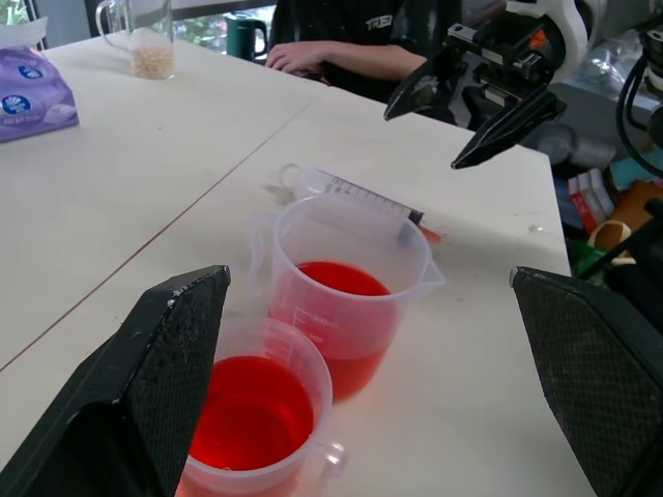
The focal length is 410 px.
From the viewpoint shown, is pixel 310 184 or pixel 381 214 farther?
pixel 310 184

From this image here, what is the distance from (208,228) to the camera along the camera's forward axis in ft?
1.207

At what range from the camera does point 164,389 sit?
6.5 cm

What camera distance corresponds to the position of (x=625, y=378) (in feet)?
0.207

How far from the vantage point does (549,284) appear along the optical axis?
83 millimetres

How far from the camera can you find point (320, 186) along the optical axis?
45.2 cm

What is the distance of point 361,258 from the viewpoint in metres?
0.296

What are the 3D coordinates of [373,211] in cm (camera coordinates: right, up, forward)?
(2.8, 2.6, 28.3)

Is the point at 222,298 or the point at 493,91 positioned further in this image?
the point at 493,91

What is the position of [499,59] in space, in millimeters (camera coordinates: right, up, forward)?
(105, 120, 255)

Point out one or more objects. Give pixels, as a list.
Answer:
- syringe (351, 192)

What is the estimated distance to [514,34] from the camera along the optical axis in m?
0.253

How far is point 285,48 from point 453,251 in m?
0.819

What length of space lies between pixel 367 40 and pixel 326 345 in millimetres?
976

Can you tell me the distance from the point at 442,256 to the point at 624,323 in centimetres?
34.2

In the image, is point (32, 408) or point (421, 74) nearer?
point (32, 408)

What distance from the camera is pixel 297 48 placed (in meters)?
1.017

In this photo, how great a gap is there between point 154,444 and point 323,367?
0.491ft
